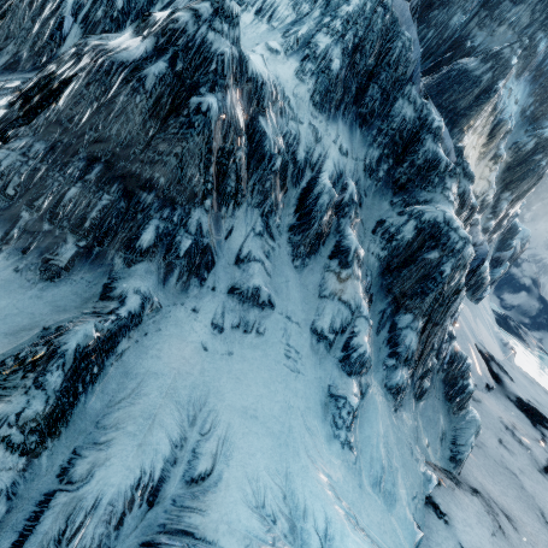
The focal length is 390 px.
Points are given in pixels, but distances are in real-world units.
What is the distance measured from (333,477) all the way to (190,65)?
4.11 m

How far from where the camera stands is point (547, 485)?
336 inches

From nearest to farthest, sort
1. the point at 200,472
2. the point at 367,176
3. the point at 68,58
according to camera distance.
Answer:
the point at 200,472 → the point at 68,58 → the point at 367,176

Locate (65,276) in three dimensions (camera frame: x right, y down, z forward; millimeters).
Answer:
(-1758, 39, 3272)

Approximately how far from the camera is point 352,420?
4.31 m

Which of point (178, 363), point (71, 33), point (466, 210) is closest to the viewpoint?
point (178, 363)

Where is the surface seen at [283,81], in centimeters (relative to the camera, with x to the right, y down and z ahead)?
(13, -251, 543)

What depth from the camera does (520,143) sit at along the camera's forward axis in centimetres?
2051

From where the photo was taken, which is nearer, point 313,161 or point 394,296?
point 313,161

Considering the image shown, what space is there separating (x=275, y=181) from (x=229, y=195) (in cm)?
70

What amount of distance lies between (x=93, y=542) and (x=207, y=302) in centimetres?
217

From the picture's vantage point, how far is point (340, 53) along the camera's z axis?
19.2ft

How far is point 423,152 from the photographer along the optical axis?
21.6ft

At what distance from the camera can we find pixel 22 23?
510cm

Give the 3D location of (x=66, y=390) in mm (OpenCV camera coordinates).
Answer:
(-1370, 782, 2477)

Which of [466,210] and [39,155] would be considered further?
[466,210]

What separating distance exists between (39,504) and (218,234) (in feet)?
8.91

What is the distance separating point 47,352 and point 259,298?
2.20 meters

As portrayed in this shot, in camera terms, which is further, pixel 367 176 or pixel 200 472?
pixel 367 176

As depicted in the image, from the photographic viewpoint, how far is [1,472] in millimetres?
2152

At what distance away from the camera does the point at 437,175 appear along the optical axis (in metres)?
6.68

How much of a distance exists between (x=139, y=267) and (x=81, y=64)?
5.83 ft

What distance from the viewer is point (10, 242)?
10.6 ft
